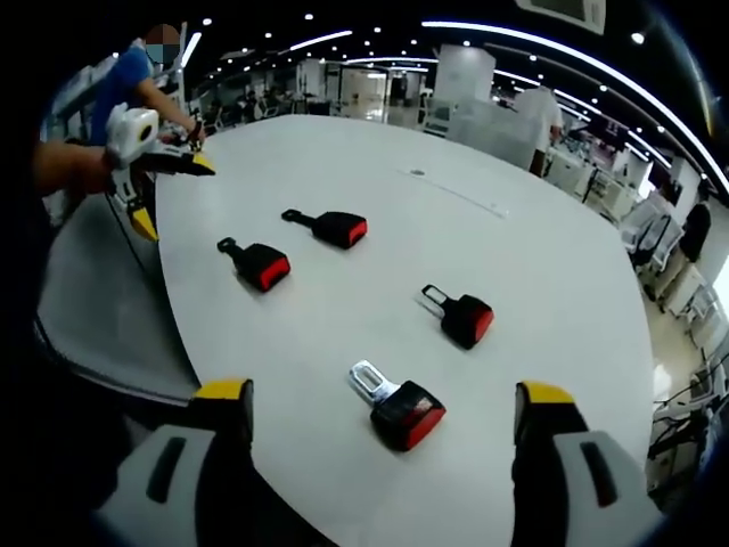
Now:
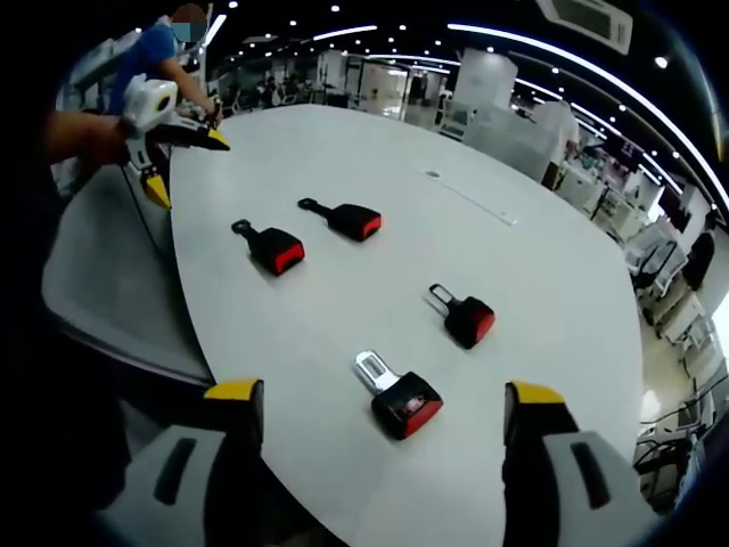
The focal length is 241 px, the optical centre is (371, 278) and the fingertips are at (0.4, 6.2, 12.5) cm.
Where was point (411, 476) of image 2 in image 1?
[415, 485]
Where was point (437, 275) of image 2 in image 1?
[429, 275]
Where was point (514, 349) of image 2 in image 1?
[514, 345]
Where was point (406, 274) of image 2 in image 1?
[395, 277]
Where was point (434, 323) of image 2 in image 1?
[430, 325]
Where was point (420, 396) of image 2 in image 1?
[421, 405]
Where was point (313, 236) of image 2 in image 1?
[298, 248]
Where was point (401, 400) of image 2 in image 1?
[401, 411]
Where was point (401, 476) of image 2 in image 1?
[405, 487]
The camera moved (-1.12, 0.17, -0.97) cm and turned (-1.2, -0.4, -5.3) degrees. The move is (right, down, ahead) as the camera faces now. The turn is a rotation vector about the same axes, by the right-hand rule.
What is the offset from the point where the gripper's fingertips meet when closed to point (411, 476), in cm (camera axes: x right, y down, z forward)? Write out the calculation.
Match in image 1: (415, 485)
Lens distortion: too large to triangulate
Depth ≈ 15.2 cm
Right of the camera ≈ 3.5 cm
Down from the camera ≈ 16.9 cm
Offset = (right, down, depth) - fingertips = (3.5, 16.9, 15.2) - (0.4, 6.2, 12.5) = (3.1, 10.7, 2.7) cm
Between the fingers? no
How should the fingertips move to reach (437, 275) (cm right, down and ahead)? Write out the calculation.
Match in image 1: (429, 275)
Lens distortion: small
Without the rotation = (429, 275) rotated by (1.2, 0.4, 5.3) degrees = (431, 275)
Shift in x = 431 - 437 = -6 px, too small to triangulate
Depth ≈ 32.2 cm
Right of the camera ≈ 9.1 cm
Down from the camera ≈ -0.5 cm
Offset = (right, down, depth) - fingertips = (9.1, -0.5, 32.2) - (0.4, 6.2, 12.5) = (8.7, -6.7, 19.7) cm
Between the fingers? no
